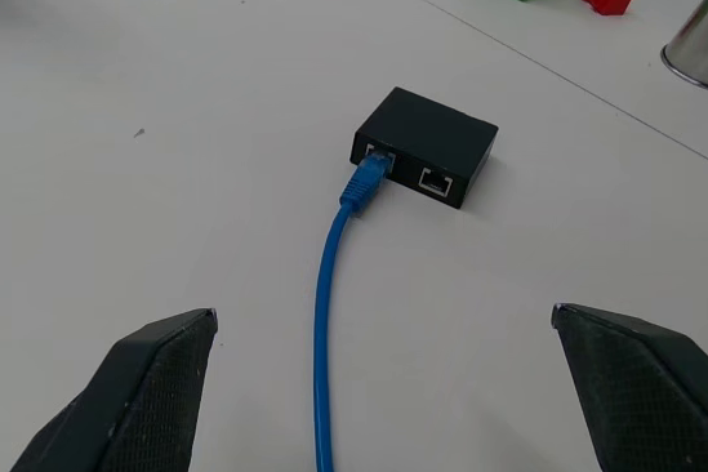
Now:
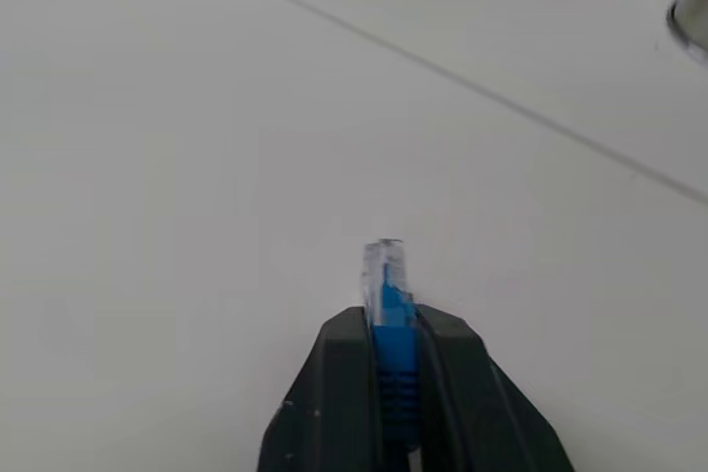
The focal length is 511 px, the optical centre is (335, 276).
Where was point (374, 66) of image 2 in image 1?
[495, 47]
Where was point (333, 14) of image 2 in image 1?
[472, 18]
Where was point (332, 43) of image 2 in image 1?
[471, 32]
